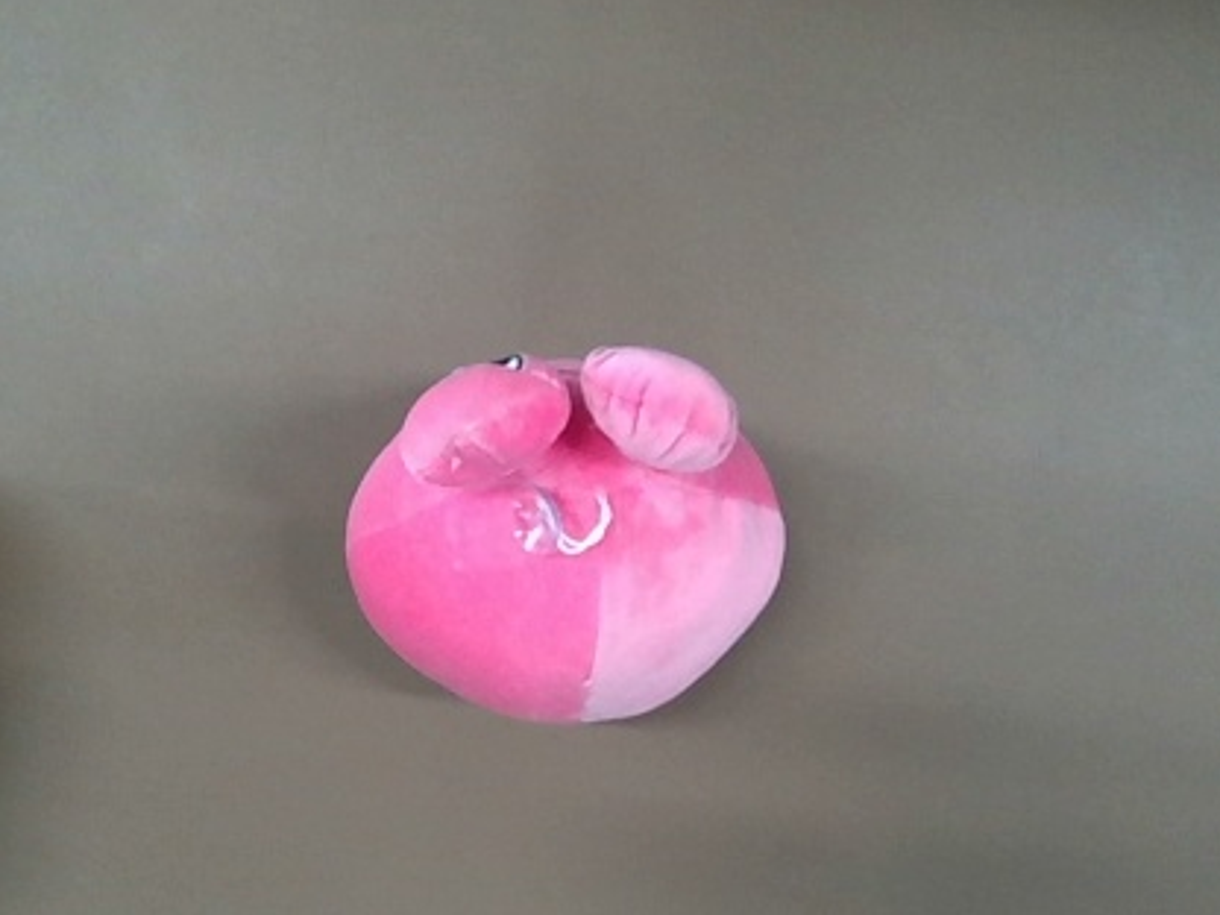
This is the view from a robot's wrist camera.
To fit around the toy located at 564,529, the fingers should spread 181 mm.
